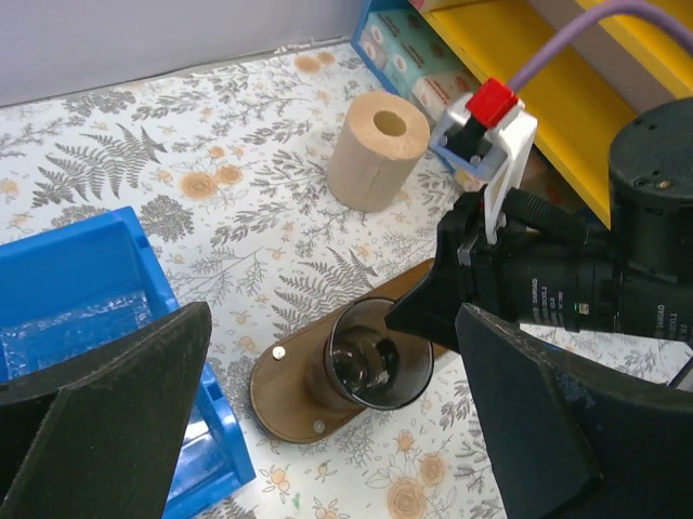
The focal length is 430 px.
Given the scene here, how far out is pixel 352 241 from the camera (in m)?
0.531

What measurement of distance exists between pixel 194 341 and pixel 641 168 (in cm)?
17.3

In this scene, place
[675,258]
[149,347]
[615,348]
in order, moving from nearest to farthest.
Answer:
[149,347], [675,258], [615,348]

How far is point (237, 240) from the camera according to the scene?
0.489 meters

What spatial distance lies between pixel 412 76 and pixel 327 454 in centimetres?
52.2

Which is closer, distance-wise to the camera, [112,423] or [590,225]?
[112,423]

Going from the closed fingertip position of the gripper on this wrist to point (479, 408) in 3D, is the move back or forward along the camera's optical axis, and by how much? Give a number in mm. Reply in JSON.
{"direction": "back", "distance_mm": 20}

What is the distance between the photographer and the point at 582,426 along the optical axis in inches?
2.97

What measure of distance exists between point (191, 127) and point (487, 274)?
45.4 centimetres

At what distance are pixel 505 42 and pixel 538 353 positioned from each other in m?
0.602

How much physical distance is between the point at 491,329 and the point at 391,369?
0.806ft

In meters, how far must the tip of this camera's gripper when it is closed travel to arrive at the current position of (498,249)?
0.124

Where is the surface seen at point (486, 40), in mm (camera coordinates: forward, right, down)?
(563, 199, -299)

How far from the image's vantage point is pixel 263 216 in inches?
20.22

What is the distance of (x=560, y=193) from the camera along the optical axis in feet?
1.895

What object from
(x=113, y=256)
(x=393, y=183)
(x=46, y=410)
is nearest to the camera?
(x=46, y=410)

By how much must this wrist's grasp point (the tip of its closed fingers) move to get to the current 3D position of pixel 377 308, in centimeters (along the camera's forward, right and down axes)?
(18.8, 3.2, 1.8)

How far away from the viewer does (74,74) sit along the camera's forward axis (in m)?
0.526

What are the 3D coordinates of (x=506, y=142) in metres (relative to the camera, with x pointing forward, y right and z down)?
(0.208, 0.083, -0.060)

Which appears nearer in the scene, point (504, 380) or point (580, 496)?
point (580, 496)

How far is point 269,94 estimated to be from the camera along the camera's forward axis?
2.003ft

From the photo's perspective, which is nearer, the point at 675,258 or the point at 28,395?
the point at 28,395

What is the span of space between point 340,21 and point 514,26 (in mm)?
285

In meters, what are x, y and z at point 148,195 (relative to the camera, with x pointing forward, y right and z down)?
(0.485, -0.217, -0.078)

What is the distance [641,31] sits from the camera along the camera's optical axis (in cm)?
39.6

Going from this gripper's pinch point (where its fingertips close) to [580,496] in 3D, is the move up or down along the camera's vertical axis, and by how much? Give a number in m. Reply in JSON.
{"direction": "down", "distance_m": 0.025}

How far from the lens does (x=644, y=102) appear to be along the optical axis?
1.882 feet
